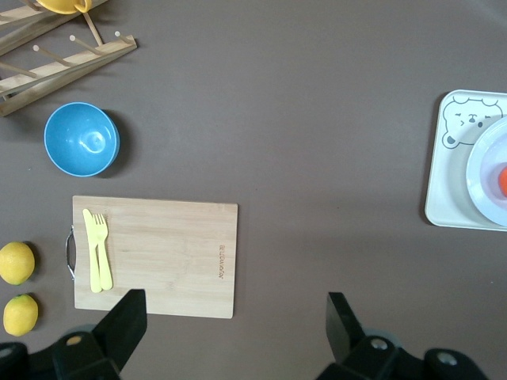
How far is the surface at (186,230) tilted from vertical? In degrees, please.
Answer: 89 deg
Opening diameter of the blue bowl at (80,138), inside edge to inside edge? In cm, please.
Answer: 12.2 cm
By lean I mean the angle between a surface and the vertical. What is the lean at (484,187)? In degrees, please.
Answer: 89 deg
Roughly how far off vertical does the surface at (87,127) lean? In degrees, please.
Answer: 71 deg
